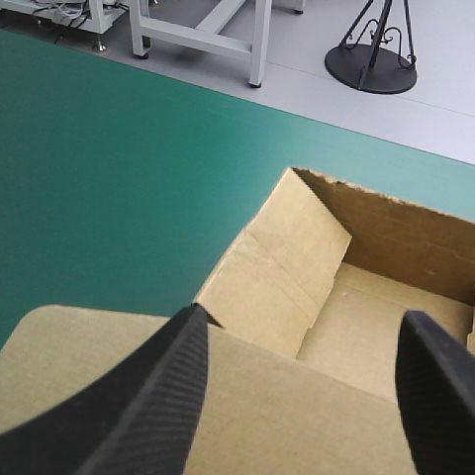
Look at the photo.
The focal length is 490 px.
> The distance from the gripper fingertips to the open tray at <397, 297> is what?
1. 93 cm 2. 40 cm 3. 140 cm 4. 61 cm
2
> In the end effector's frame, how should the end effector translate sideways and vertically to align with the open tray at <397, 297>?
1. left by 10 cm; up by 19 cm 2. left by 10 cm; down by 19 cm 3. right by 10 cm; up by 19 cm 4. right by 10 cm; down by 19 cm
4
